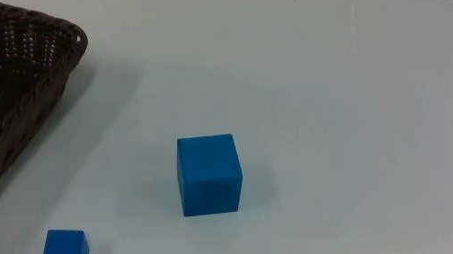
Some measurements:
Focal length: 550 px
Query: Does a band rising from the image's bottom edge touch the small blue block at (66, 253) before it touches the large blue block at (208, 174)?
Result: Yes
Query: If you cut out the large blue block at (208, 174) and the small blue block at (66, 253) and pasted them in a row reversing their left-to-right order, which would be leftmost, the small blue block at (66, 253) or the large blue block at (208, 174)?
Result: The large blue block
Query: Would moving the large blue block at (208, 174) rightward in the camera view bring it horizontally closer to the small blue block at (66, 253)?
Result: No
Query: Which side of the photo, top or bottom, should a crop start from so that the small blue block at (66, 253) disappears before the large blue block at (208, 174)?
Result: Bottom
